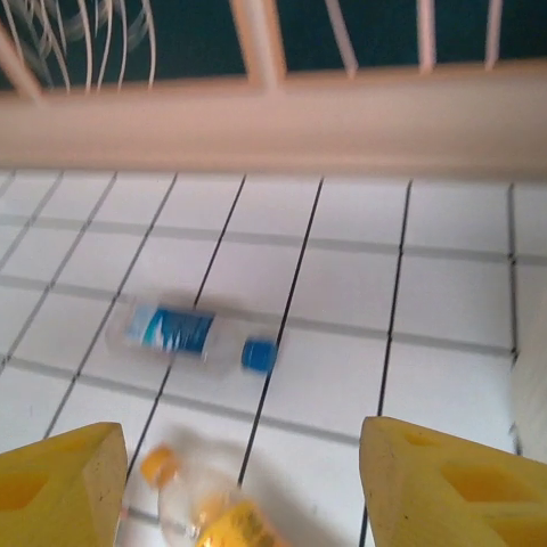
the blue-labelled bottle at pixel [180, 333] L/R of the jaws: left
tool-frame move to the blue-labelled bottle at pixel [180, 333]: left: 0.048 m; down: 0.150 m; forward: 0.268 m
